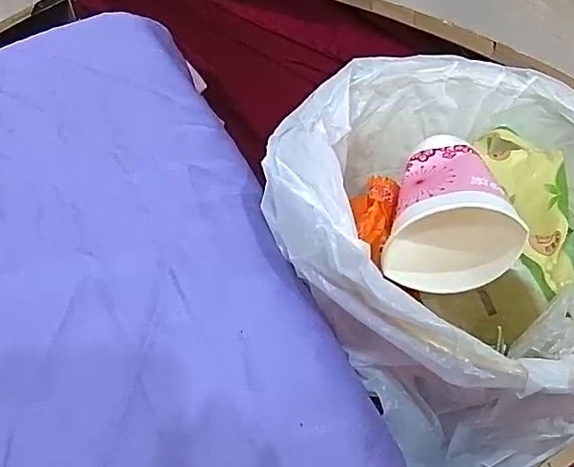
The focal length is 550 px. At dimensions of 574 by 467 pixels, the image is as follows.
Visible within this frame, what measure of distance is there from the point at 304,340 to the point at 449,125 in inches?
8.74

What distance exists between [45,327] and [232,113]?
62.5 centimetres

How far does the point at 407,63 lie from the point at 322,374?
230mm

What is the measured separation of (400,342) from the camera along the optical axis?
9.07 inches

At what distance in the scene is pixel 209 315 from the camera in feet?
0.891

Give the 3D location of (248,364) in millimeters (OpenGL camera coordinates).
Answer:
(-18, -61, -253)

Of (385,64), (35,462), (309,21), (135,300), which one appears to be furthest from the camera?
(309,21)

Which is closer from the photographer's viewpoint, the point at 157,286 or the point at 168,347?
the point at 168,347

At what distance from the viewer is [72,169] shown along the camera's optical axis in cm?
35.5

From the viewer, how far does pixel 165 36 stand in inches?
20.84

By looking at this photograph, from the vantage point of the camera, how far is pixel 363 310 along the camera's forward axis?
24.2 centimetres

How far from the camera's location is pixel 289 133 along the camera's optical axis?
1.003 ft

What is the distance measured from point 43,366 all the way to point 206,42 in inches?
24.30

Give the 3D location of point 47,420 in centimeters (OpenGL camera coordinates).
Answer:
(-11.2, -8.6, -22.9)

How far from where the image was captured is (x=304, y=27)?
595 millimetres

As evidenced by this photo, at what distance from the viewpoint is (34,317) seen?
10.64 inches

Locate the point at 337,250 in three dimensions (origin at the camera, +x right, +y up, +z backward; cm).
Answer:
(2.2, -0.7, -24.4)

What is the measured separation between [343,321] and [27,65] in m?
0.398

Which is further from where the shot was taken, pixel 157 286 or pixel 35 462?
pixel 157 286

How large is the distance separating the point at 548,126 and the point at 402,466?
27.4 cm

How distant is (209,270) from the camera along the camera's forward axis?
291 mm

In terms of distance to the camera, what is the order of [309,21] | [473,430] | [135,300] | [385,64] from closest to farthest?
[473,430], [135,300], [385,64], [309,21]

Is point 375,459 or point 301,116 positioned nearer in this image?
point 375,459
